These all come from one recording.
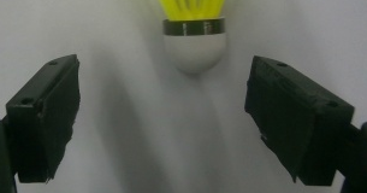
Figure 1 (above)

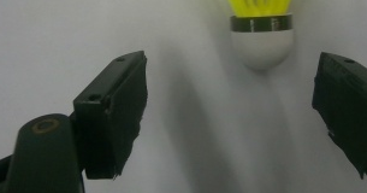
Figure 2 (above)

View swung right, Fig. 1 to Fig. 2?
no
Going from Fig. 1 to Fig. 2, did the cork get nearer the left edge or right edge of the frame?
right edge
